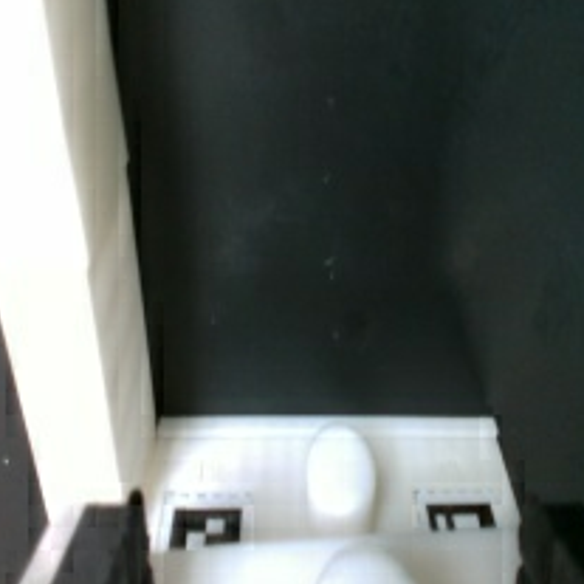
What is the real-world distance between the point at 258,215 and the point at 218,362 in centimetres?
3.2

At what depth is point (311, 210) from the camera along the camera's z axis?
0.406ft

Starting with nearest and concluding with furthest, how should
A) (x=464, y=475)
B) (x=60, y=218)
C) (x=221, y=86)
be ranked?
(x=60, y=218)
(x=221, y=86)
(x=464, y=475)

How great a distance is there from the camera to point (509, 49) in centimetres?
11.0

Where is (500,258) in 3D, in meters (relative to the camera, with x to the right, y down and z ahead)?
(0.061, -0.006, 0.130)

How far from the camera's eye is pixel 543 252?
0.129 metres

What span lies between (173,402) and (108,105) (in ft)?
0.192

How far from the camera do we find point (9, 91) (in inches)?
3.28

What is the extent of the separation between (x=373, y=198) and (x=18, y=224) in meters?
0.084

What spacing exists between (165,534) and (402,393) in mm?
77

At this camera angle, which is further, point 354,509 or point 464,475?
point 464,475

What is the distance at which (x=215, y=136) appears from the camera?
0.383 ft

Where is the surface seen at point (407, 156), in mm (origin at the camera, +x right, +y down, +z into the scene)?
(31, -20, 119)

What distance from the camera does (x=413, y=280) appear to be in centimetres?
13.1

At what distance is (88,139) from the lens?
98mm

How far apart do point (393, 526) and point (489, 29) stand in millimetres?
80

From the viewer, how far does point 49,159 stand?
88 mm

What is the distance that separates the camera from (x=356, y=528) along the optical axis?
10.2 centimetres

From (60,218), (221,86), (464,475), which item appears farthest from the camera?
(464,475)

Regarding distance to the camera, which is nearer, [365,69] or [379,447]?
[365,69]

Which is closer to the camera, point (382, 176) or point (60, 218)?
point (60, 218)

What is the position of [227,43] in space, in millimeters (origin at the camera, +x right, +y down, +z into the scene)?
(-16, -34, 109)

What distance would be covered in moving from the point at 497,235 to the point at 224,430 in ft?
0.295
